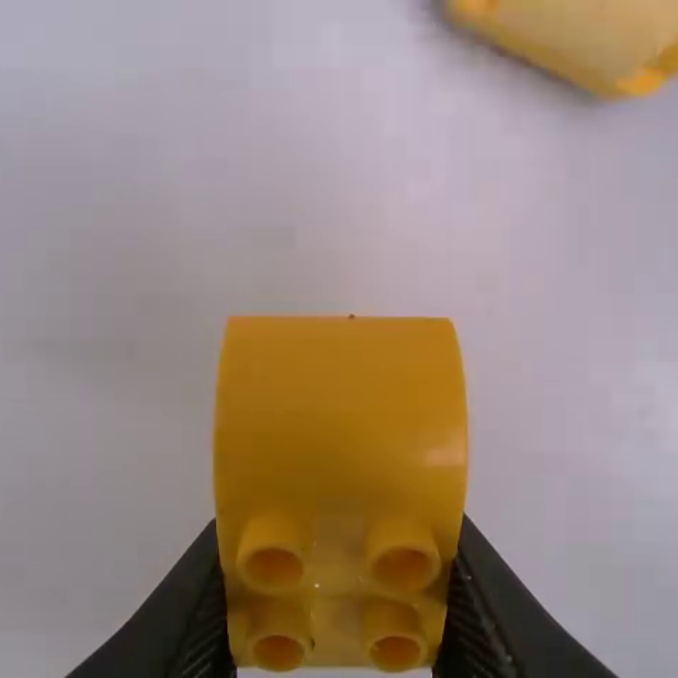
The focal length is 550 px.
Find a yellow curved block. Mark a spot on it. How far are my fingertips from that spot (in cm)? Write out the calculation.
Where the fingertips would meet: pixel (332, 544), depth ≈ 9.5 cm
Yellow curved block: pixel (341, 417), depth ≈ 6.9 cm
Forward = object depth - fingertip depth = 6.9 - 9.5 = -2.6 cm
Right of the fingertips ≈ 0.1 cm
Down from the fingertips ≈ -2.5 cm
Distance = √(forward² + right² + down²) = √((-2.6)² + 0.1² + (-2.5)²) = 3.6 cm
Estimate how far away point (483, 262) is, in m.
0.148
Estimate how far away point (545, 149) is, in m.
0.141
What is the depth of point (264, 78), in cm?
13.3
